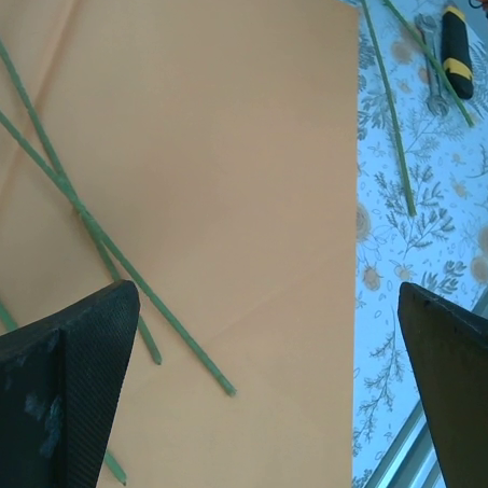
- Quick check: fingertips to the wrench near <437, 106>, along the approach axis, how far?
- Around 352 mm forward.
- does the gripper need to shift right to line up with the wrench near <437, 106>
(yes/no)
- yes
